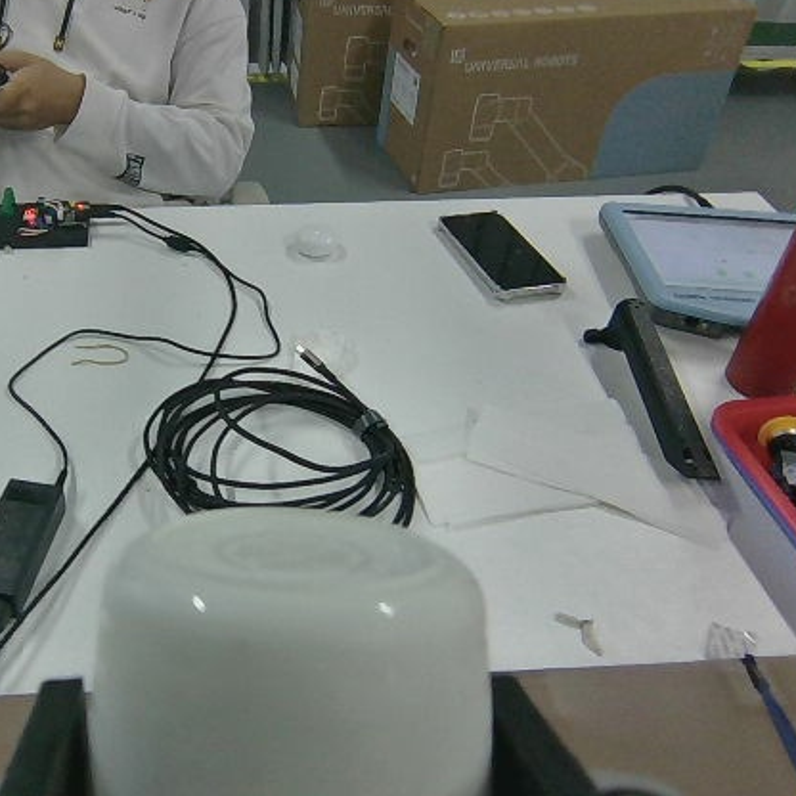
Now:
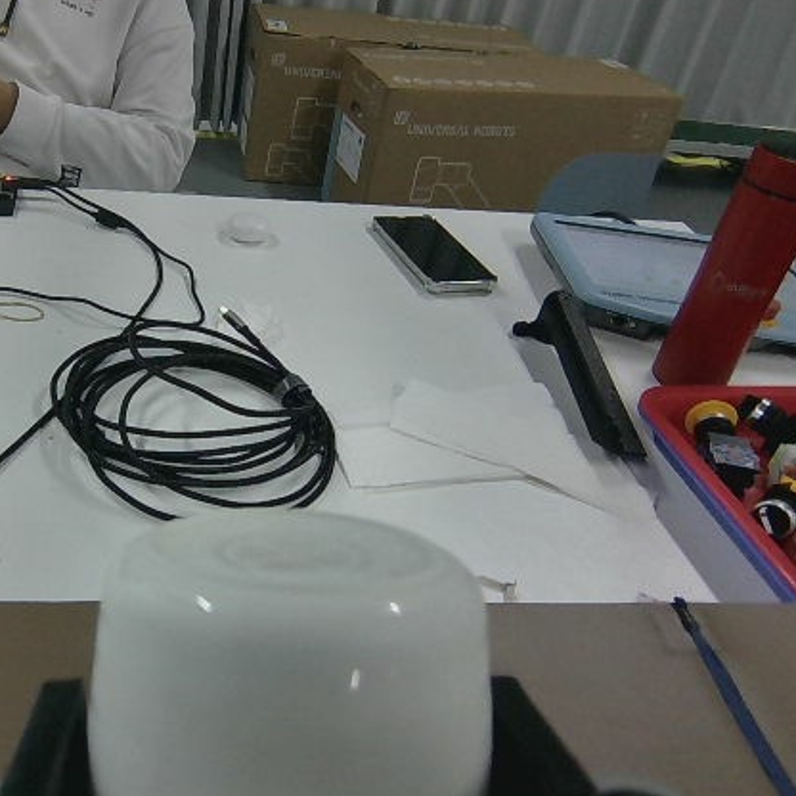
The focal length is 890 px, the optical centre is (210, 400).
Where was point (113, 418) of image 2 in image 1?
[204, 468]
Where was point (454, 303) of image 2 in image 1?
[524, 310]
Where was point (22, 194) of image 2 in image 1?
[94, 221]
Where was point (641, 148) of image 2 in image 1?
[713, 65]
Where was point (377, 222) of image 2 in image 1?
[443, 223]
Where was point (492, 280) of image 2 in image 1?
[561, 282]
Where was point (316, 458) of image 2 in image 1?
[397, 497]
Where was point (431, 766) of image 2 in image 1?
moved
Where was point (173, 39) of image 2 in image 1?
[225, 30]
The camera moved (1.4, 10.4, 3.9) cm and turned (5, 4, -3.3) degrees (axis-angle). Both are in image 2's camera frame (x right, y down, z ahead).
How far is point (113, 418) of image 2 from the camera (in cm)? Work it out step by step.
Match in image 1: (204, 468)
Lens distortion: small
Without the rotation = (204, 468) rotated by (-5, -4, 3.3) degrees = (135, 545)
Shift in y = 545 - 418 = 127 px
Pixels from centre = 545 - 400 = 145 px
Depth = (focal length * move down - pixels from centre * move ahead) / shift = (890 * 10.4 - 145 * 3.9) / 127 = (9256 - 565.5) / 127 = 8690.5 / 127 = 68.4 cm
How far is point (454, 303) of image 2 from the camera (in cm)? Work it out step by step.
Match in image 1: (524, 310)
Lens distortion: small
Without the rotation = (524, 310) rotated by (-5, -4, 3.3) degrees = (457, 405)
Shift in y = 405 - 303 = 102 px
Pixels from centre = 405 - 400 = 5 px
Depth = (focal length * move down - pixels from centre * move ahead) / shift = (890 * 10.4 - 5 * 3.9) / 102 = (9256 - 19.5) / 102 = 9236.5 / 102 = 90.6 cm
